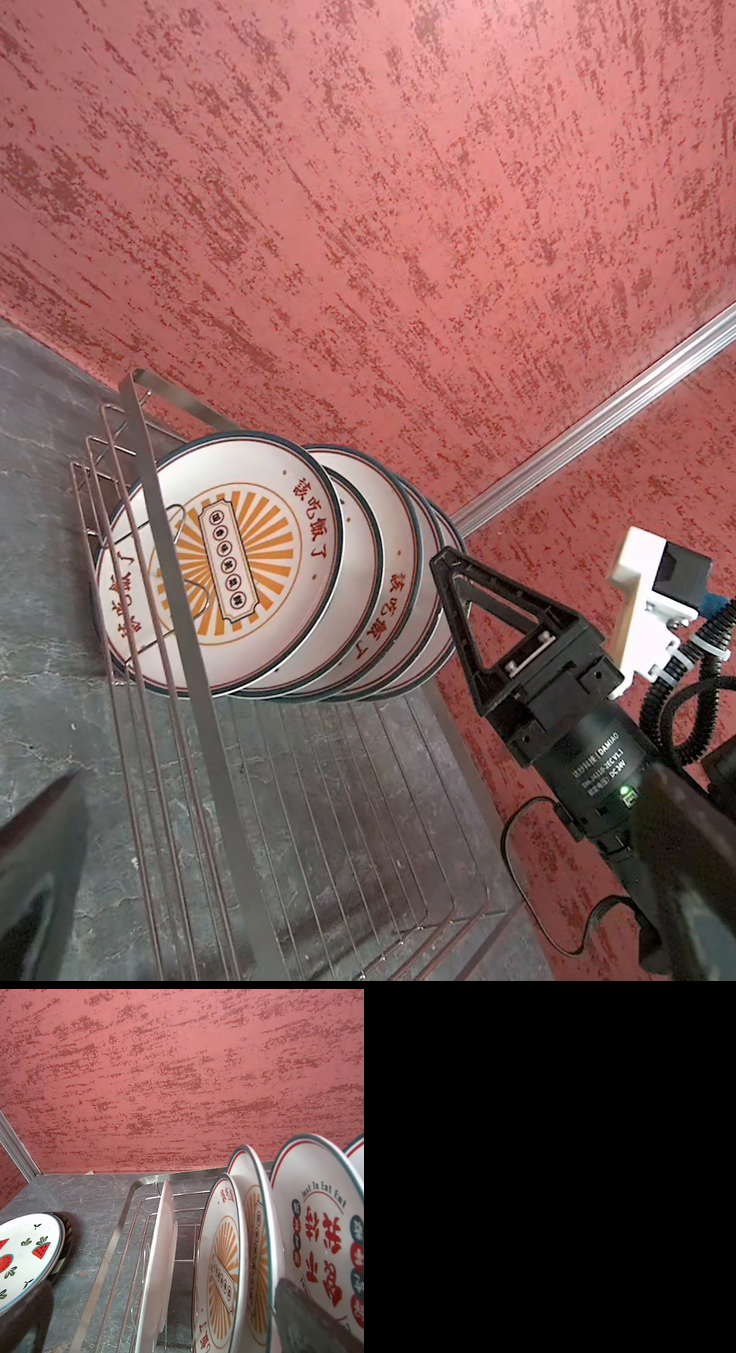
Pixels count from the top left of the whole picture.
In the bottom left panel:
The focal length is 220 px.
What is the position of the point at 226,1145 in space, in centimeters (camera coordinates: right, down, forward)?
(9.1, -5.2, 48.8)

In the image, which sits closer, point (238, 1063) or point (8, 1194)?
point (238, 1063)

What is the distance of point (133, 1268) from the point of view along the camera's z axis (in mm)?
362

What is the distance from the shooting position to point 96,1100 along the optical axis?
1.612ft

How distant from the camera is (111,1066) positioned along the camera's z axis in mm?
437

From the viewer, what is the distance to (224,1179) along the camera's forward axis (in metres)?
0.206

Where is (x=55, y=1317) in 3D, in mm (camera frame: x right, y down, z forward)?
(-189, 204, 322)

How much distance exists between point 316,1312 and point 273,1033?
0.374 meters

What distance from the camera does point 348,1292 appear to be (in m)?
0.142

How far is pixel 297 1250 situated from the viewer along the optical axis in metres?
0.198

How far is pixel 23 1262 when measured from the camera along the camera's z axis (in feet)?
1.229

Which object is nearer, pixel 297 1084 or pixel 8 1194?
pixel 297 1084

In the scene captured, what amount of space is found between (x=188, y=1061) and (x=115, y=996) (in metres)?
0.156

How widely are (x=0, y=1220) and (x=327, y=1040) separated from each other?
752 millimetres

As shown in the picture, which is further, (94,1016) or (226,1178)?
(94,1016)

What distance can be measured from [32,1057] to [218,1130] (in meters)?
0.432

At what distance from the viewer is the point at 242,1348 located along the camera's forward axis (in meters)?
0.145
